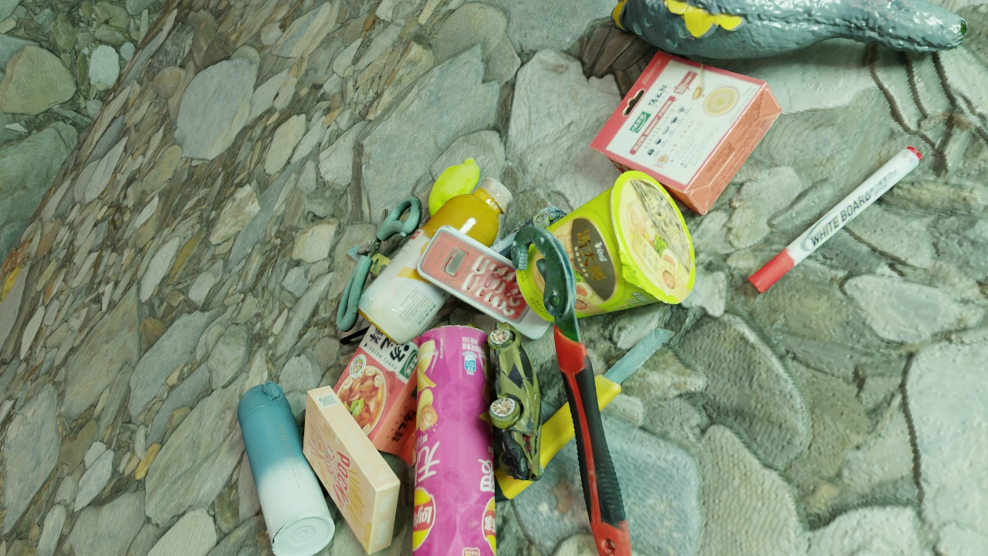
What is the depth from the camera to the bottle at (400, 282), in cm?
70.8
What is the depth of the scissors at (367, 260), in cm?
81.8
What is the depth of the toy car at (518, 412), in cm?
59.8
